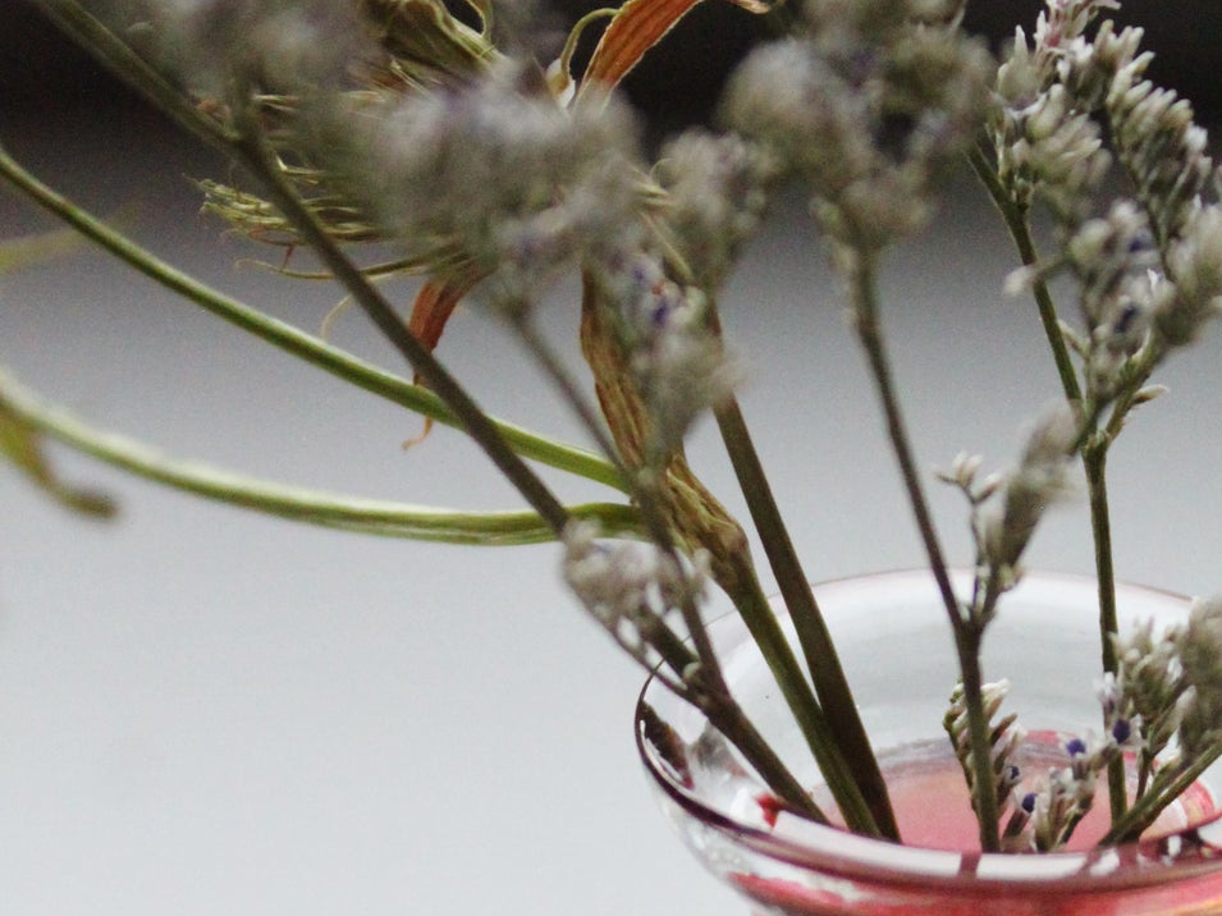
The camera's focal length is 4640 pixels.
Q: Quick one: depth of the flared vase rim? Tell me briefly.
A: The camera is 11.8 in from the flared vase rim.
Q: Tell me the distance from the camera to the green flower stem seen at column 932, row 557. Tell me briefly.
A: It's about 11.0 in away.
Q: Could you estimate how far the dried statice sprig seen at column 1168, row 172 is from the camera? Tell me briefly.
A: Its depth is about 11.4 in.
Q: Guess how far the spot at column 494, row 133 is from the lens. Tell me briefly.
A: Maybe 10.0 in.
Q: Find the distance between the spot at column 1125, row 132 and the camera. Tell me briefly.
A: It's about 11.3 in away.
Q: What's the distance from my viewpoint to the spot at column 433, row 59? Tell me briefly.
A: It's roughly 11.5 in from the lens.
